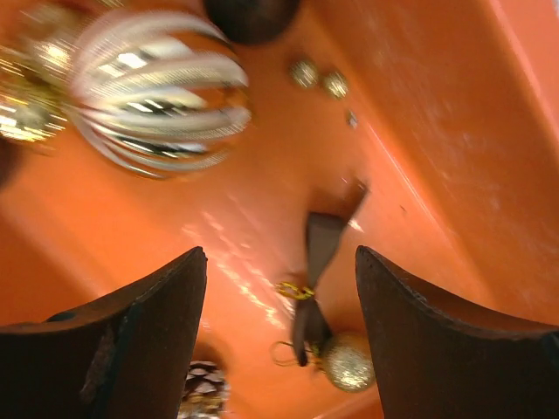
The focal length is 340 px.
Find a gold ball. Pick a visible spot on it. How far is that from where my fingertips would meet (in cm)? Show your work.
Where the fingertips would meet: pixel (278, 257), depth ≈ 14.9 cm
Gold ball: pixel (346, 360), depth ≈ 21.1 cm
Ahead = object depth − fingertip depth = 21.1 − 14.9 = 6.2 cm
Right of the fingertips ≈ 4.1 cm
Down from the fingertips ≈ 7.2 cm
Distance = √(ahead² + right² + down²) = √(6.2² + 4.1² + 7.2²) = 10.3 cm
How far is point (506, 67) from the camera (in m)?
0.097
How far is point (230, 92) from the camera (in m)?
0.146
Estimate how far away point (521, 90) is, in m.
0.098
